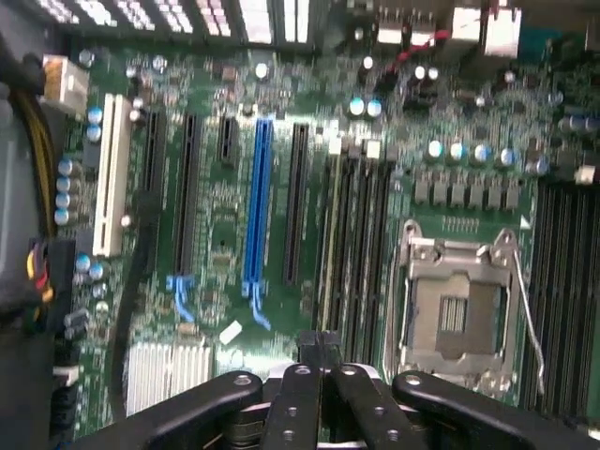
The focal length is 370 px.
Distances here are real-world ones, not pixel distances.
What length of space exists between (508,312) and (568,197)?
0.075m

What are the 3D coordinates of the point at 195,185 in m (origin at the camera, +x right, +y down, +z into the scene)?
(-0.059, -0.025, 0.209)

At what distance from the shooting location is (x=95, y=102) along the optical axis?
0.684 ft

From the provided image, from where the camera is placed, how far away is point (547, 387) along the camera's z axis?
0.686ft

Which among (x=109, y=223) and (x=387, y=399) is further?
(x=109, y=223)

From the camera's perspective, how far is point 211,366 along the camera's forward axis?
0.692 ft

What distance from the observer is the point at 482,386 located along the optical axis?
20.9 cm

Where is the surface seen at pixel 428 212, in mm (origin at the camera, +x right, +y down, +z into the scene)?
(75, -10, 212)

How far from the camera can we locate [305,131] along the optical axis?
205mm

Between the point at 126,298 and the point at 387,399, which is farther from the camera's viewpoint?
the point at 126,298

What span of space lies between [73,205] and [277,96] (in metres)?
0.131

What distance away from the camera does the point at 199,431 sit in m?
0.087

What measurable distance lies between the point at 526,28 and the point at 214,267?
0.215 m

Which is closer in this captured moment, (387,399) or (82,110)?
(387,399)

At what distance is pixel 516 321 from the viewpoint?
0.690ft

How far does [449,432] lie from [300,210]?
135 mm

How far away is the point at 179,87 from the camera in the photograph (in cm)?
21.0

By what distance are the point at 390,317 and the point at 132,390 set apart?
15.0 cm

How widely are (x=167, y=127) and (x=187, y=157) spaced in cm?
2.3

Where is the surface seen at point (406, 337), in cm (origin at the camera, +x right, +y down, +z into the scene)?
(6.1, 6.1, 21.0)

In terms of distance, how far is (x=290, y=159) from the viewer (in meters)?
0.211
